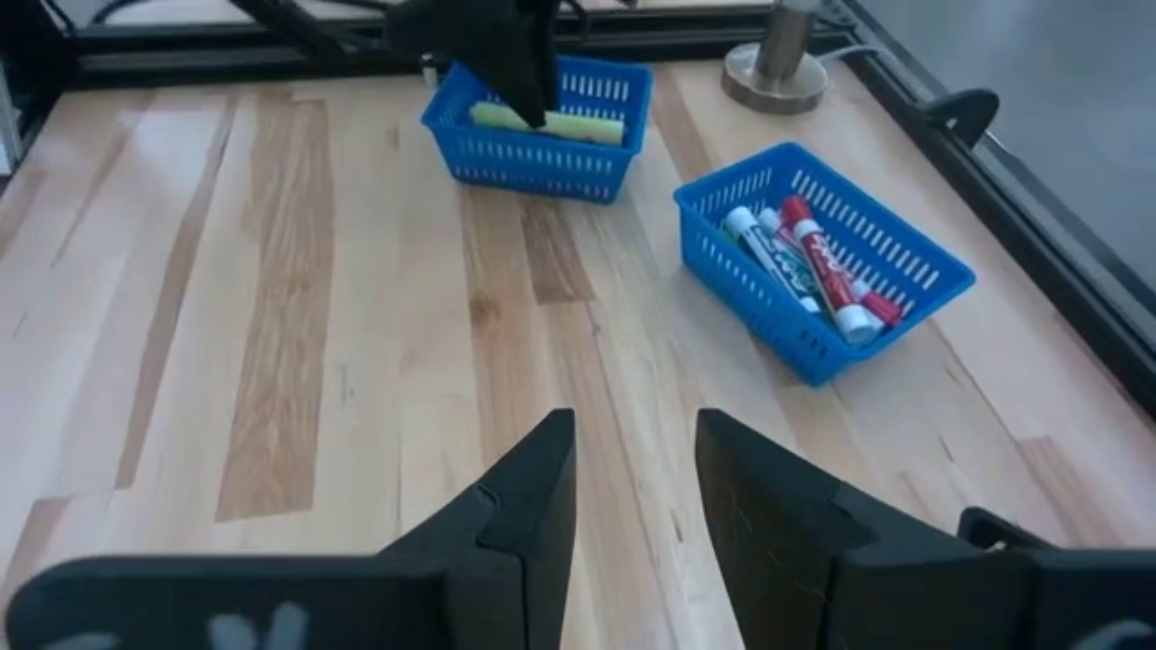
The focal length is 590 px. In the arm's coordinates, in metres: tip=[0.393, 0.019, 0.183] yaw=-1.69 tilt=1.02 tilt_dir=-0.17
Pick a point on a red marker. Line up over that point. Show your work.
Red marker: at (853, 318)
Going straight down, the gripper lands at: (569, 633)
Gap right in the picture ≈ 0.160 m
Gap up in the picture ≈ 0.159 m
Picture right, in the arm's axes = (cos(yaw), sin(yaw)) = (cos(-1.69), sin(-1.69)) = (-0.119, -0.993)
Picture up, in the arm's axes = (-sin(yaw), cos(yaw)) = (0.993, -0.119)
Move = gap right × picture right + gap up × picture up = 0.160 × (-0.119, -0.993) + 0.159 × (0.993, -0.119) = (0.139, -0.178) m
Target = tip + move = (0.393, 0.019) + (0.139, -0.178) = (0.532, -0.159) m
Length of the move = √(0.139² + (-0.178)²) = 0.226 m
Lined up before the move (within 0.02 m)? 0.226 ≥ 0.02, so no
